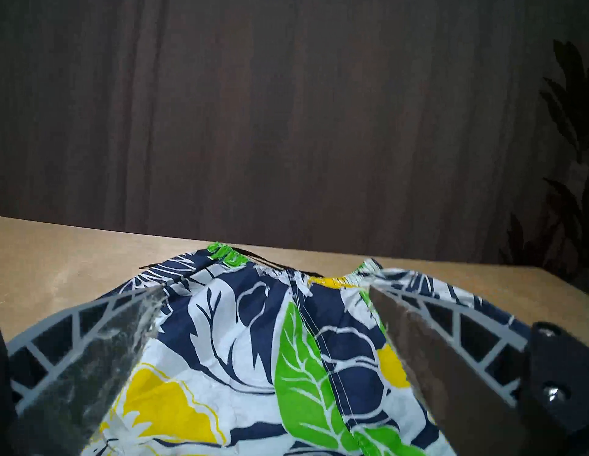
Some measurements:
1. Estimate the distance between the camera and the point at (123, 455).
approximately 13.5 cm
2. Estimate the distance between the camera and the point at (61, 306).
approximately 26.3 cm
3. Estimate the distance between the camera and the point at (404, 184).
approximately 120.9 cm
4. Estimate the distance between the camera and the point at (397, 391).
approximately 25.1 cm
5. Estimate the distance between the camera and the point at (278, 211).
approximately 118.1 cm
